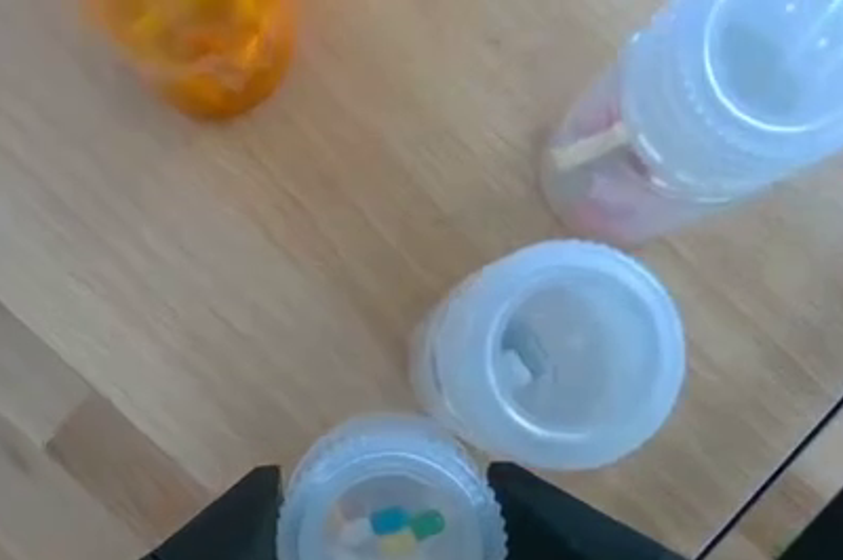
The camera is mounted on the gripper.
The answer for where the wider orange bottle at x=209, y=45 is vertically in the image relative to the white cap at x=390, y=533 is up.
The wider orange bottle at x=209, y=45 is out of line with the gripper, and to fix that it must be moved in the image to the right.
Horizontally in the image, the wider orange bottle at x=209, y=45 is, relative to the white cap at x=390, y=533, to the left.
